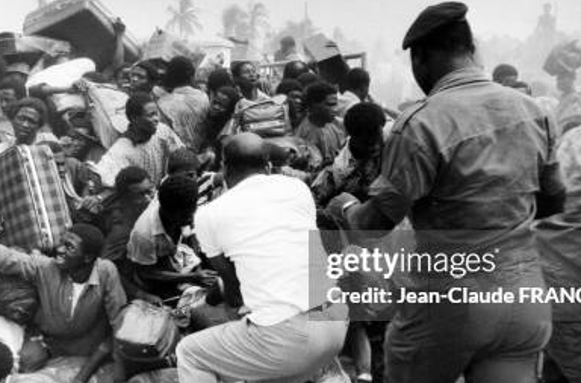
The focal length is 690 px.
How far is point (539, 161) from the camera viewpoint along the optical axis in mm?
2644

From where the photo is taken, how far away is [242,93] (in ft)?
22.5

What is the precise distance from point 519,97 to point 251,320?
1.50m

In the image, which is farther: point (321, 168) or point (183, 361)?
point (321, 168)

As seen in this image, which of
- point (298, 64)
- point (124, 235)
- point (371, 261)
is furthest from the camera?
point (298, 64)

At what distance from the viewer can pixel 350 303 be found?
421cm

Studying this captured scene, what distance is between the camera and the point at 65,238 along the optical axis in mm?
4012

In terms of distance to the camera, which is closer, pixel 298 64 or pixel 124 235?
pixel 124 235

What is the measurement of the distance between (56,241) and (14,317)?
721mm

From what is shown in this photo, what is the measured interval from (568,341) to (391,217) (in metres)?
1.36

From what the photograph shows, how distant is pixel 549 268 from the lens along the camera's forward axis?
3388mm

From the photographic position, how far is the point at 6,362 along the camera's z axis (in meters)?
3.72

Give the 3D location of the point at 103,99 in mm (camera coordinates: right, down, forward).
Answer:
(-1649, -815, 5918)

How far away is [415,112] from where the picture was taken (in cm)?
251

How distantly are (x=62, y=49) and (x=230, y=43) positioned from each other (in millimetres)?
3597

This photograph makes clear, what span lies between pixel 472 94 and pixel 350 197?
1.63 metres

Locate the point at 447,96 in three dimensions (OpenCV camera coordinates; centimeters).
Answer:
(56, -35, 254)

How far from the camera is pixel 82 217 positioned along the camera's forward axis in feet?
15.8

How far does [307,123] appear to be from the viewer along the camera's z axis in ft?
19.4

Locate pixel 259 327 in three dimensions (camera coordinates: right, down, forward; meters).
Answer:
(-0.14, 0.62, 3.17)

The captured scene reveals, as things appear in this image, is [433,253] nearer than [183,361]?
Yes

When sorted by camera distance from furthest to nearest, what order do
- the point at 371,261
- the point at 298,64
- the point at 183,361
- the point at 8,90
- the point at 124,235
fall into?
the point at 298,64, the point at 8,90, the point at 124,235, the point at 371,261, the point at 183,361

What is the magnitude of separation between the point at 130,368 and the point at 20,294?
2.90 feet
